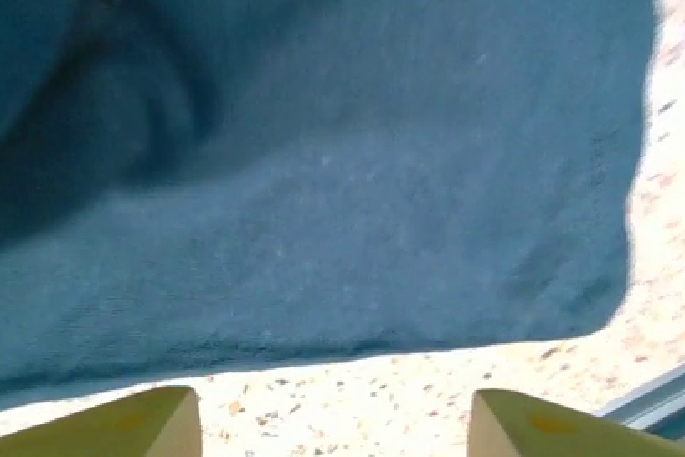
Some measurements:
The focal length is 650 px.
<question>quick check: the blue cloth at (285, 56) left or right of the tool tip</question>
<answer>Left.</answer>
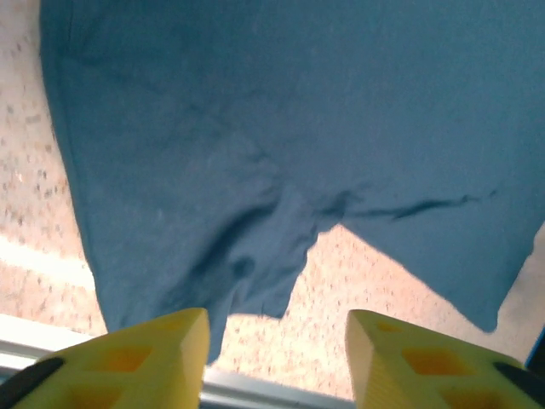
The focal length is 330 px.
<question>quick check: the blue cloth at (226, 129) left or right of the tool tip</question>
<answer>Left.</answer>
